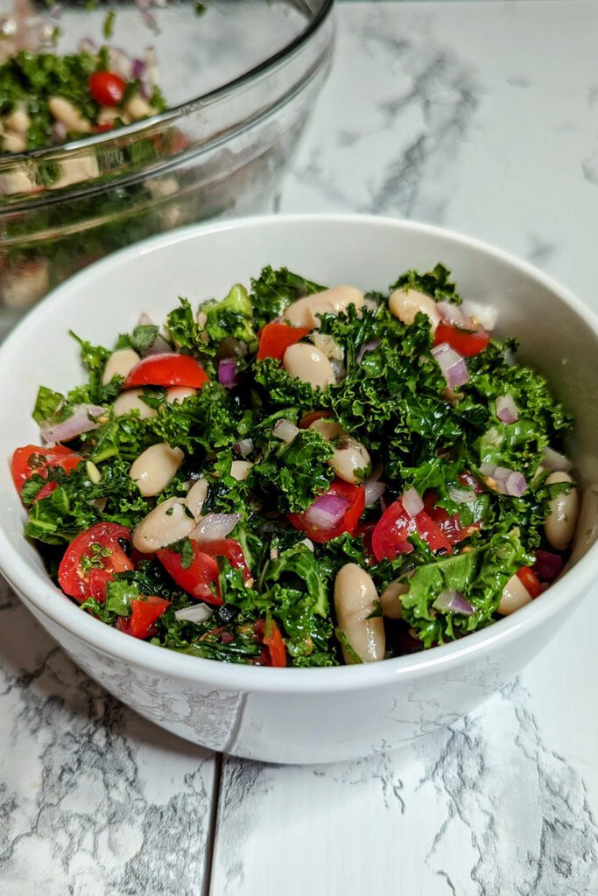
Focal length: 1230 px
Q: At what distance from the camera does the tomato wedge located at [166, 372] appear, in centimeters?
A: roughly 26.5 centimeters
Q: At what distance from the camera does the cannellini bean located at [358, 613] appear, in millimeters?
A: roughly 226 millimeters
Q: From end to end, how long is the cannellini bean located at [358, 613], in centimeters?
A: roughly 1.9 centimeters
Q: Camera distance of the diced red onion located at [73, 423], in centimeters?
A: roughly 26.3 centimeters
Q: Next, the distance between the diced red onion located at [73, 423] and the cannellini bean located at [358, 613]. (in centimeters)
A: roughly 7.8 centimeters
